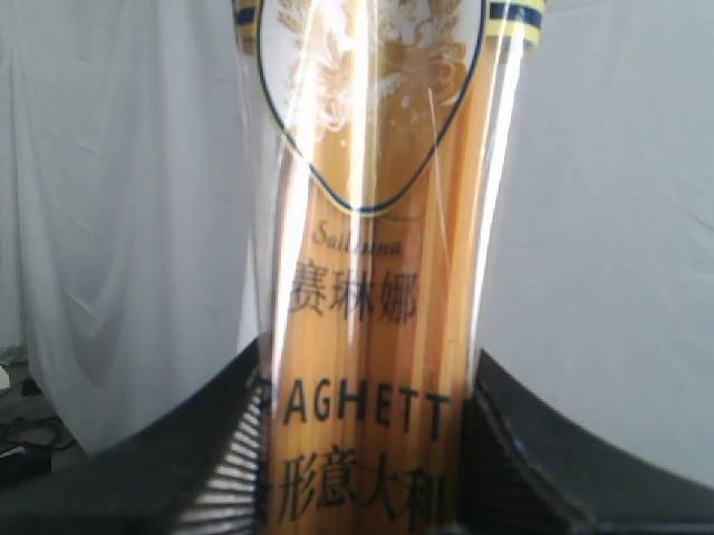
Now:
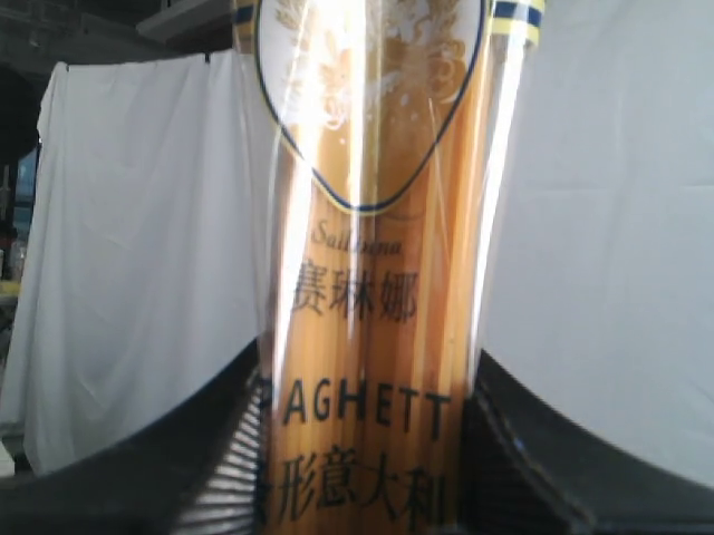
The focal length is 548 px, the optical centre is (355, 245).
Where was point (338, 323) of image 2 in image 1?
moved
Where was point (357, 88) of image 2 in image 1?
moved
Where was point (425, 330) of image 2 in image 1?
moved
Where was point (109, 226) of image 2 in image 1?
[78, 131]
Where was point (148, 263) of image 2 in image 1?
[123, 165]
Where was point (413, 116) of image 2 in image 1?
moved
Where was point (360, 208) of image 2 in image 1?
moved
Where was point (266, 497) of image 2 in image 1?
on the gripper
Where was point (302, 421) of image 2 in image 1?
moved
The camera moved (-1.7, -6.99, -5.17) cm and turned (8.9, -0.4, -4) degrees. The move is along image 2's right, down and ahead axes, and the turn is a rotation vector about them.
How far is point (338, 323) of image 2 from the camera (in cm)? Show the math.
In image 1: it moved, so can't triangulate
Depth ≈ 10.3 cm
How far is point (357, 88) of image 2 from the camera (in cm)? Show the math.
In image 1: it moved, so can't triangulate
Depth ≈ 10.2 cm
